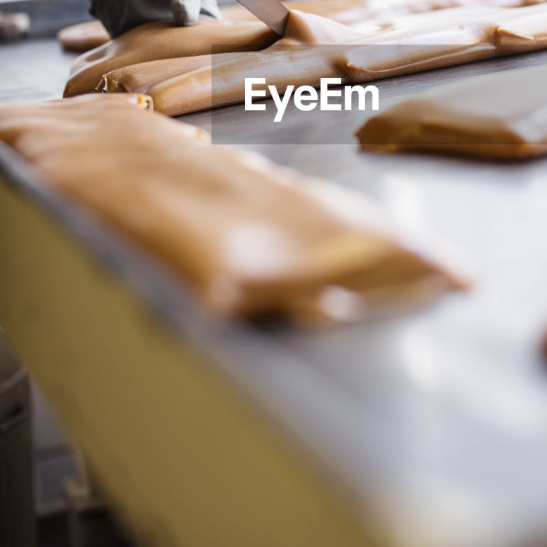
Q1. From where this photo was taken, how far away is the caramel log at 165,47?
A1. 1200 millimeters.

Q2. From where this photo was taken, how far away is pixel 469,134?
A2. 892 millimeters.

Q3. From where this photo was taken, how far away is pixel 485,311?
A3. 711 millimeters.

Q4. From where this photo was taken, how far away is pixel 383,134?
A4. 930 millimeters.

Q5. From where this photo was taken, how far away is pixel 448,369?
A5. 672 millimeters.

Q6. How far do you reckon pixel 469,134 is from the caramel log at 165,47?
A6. 379 millimeters.

